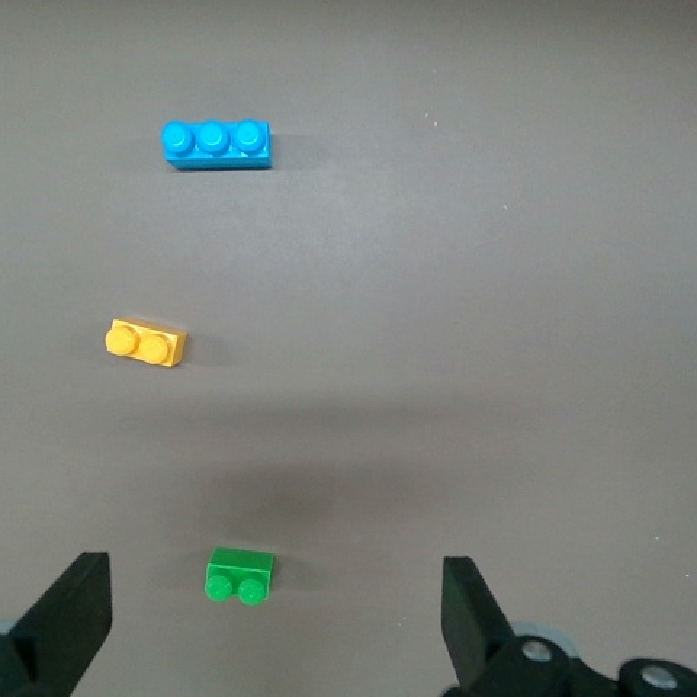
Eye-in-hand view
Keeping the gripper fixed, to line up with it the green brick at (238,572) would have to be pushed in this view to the right.
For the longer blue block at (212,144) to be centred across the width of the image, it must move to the right.
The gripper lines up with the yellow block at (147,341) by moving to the left.
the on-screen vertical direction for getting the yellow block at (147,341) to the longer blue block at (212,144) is up
